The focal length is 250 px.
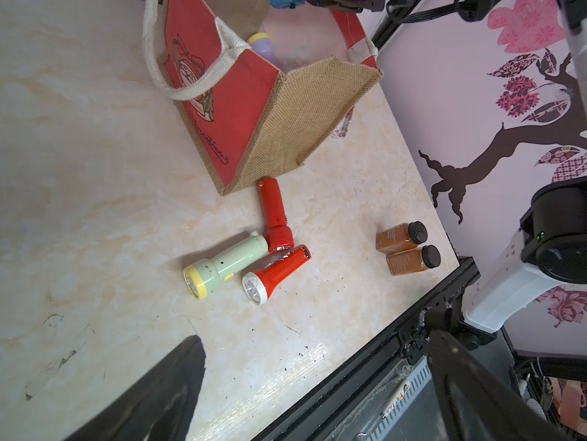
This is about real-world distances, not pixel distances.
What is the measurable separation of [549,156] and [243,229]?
0.736 m

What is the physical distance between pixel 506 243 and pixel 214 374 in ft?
2.582

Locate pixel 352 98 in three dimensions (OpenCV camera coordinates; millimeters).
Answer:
(89, -171, 356)

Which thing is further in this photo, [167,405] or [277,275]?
[277,275]

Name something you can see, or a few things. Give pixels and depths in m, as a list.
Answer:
- tote bag [264,114]: 0.271 m
- white-headed red flashlight [275,272]: 0.384 m
- pale green flashlight [226,264]: 0.358 m

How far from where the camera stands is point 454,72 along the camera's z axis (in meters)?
0.672

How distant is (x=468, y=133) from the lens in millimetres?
672

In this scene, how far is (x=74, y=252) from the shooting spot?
0.319 meters

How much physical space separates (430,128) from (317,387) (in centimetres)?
75.8

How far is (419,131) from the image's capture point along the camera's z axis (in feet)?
2.583

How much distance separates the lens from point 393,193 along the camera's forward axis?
2.110ft

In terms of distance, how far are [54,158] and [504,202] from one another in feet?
3.085

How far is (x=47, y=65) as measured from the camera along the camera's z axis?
1.184 feet

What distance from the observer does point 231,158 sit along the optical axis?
37.2 centimetres

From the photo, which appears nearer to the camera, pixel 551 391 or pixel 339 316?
pixel 339 316

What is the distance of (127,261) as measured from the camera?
0.340 meters

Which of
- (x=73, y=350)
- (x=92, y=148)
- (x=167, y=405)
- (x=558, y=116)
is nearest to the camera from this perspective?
(x=167, y=405)

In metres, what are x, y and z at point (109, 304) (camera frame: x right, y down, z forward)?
(-0.219, 0.094, 0.321)
